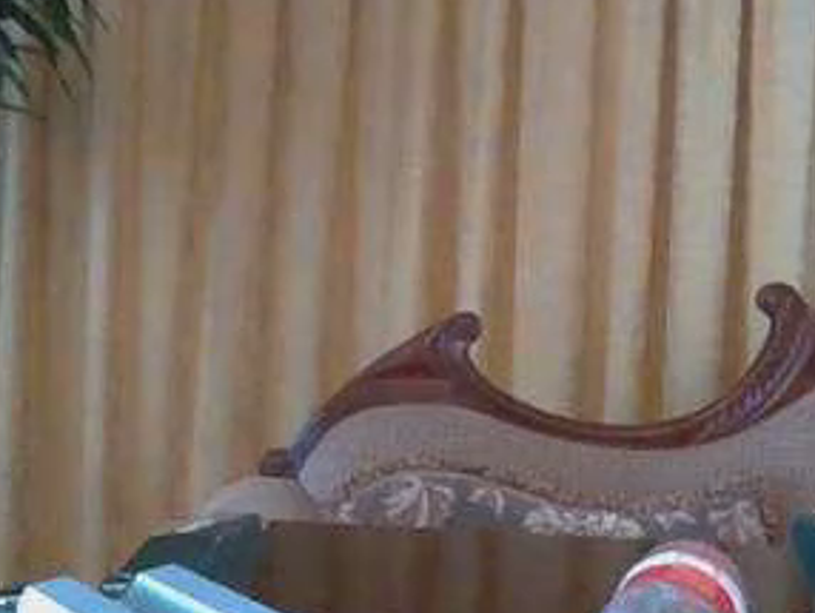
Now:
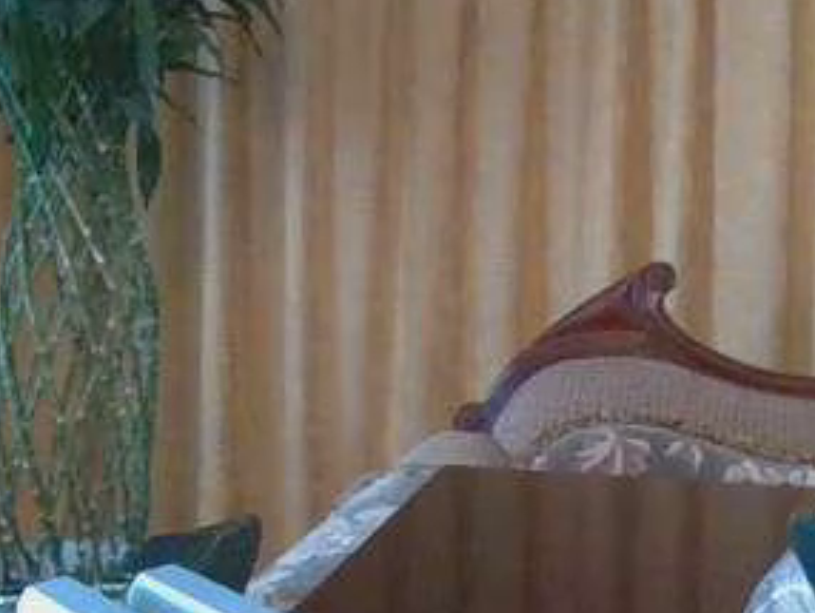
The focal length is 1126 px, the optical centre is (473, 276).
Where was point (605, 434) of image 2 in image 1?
[411, 481]
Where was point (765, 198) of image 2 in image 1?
[564, 252]
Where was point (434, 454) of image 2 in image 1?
[242, 500]
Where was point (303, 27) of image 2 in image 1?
[112, 64]
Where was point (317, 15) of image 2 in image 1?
[127, 53]
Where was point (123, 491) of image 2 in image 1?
out of view
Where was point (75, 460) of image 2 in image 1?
out of view
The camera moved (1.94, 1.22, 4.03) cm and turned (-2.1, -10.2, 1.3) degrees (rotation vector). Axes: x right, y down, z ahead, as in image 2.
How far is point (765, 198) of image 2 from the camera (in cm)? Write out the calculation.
In image 1: (564, 252)
Lens distortion: small
With the camera's turn undone = (564, 252) rotated by (2.1, 10.2, -1.3) degrees = (770, 205)
Disparity in y = 205 - 198 = 7 px, too small to triangulate
Estimated depth ~ 236.6 cm
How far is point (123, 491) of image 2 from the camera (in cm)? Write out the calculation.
In image 1: out of view, so can't triangulate
Estimated depth ~ 208.1 cm
